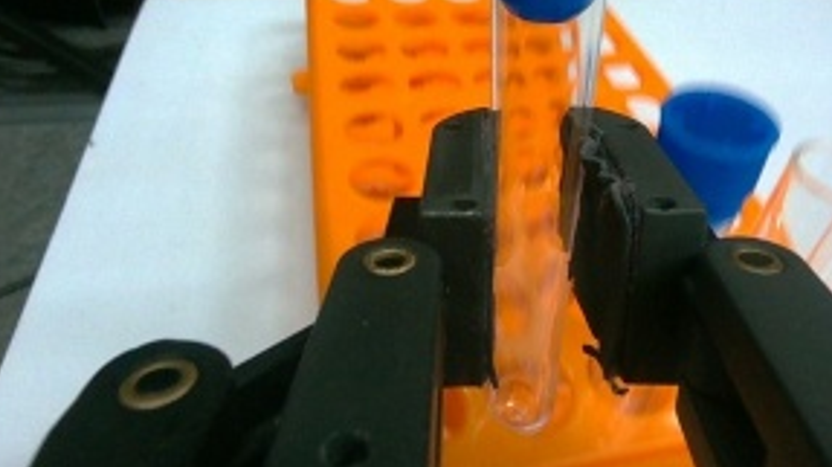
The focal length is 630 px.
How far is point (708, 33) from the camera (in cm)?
36.2
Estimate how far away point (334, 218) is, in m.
0.162
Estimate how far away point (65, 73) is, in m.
1.292
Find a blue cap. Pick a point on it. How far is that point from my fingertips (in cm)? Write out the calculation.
Where the fingertips would meet: pixel (529, 185), depth ≈ 11.4 cm
Blue cap: pixel (717, 123), depth ≈ 8.9 cm
Ahead = object depth − fingertip depth = 8.9 − 11.4 = -2.5 cm
Right of the fingertips ≈ 2.5 cm
Down from the fingertips ≈ -1.0 cm
Straight-line distance = √(ahead² + right² + down²) = √((-2.5)² + 2.5² + (-1.0)²) = 3.7 cm
